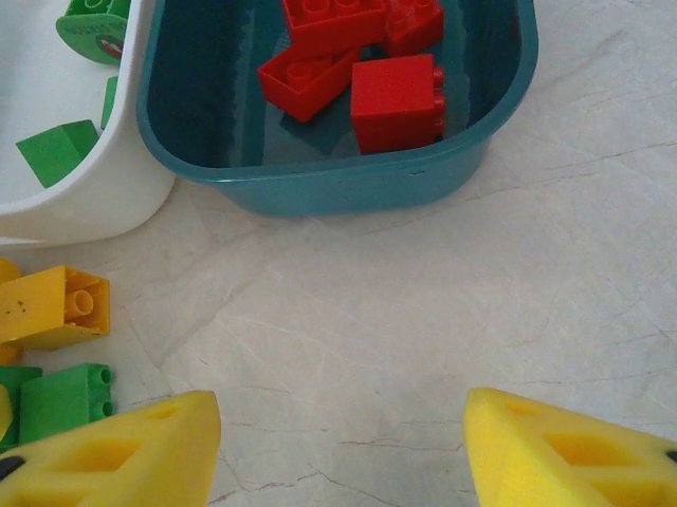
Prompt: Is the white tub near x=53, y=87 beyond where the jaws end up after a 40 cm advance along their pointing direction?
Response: No

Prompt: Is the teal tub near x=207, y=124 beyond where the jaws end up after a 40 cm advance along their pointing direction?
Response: No

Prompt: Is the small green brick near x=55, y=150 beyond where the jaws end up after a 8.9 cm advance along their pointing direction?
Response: Yes

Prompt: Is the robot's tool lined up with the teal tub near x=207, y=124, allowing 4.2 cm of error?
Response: No

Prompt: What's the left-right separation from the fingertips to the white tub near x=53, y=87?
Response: Should be 20.1 cm left.

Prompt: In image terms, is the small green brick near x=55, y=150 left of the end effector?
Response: Yes

